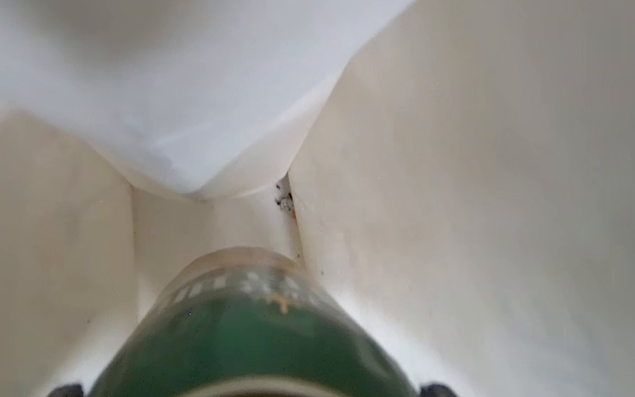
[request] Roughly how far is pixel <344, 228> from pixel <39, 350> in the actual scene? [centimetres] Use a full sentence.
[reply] The 3D distance between pixel <344, 228> and pixel <39, 350> comes to 14 centimeters.
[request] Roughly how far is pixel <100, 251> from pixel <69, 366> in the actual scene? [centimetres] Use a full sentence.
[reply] The 3D distance between pixel <100, 251> and pixel <69, 366> comes to 4 centimeters.
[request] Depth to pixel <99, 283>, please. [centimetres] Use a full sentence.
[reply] Measured from the camera, pixel <99, 283> is 20 centimeters away.
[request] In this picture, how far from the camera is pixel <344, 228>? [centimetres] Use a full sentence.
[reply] The z-distance from the camera to pixel <344, 228> is 23 centimeters.
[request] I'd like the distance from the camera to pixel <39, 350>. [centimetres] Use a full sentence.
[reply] The depth of pixel <39, 350> is 19 centimeters.
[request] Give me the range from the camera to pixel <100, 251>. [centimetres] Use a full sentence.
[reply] In camera coordinates, pixel <100, 251> has a depth of 20 centimeters.
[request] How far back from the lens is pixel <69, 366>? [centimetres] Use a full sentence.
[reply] The camera sees pixel <69, 366> at a depth of 19 centimeters.
